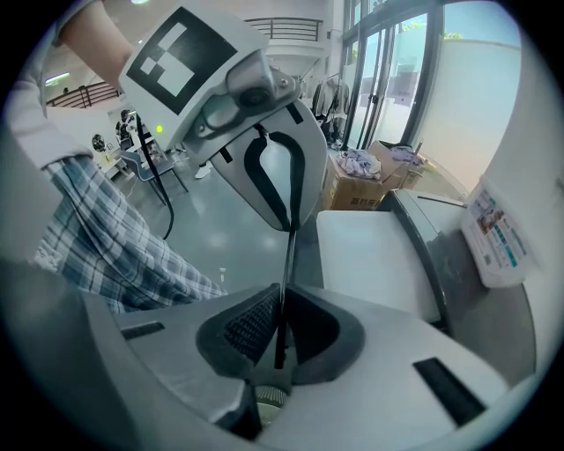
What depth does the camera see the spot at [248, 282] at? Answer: About 897 mm
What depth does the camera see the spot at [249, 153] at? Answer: About 106 mm
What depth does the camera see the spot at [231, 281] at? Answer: About 893 mm
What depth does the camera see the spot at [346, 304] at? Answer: About 67 mm
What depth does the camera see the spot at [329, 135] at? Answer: About 2307 mm
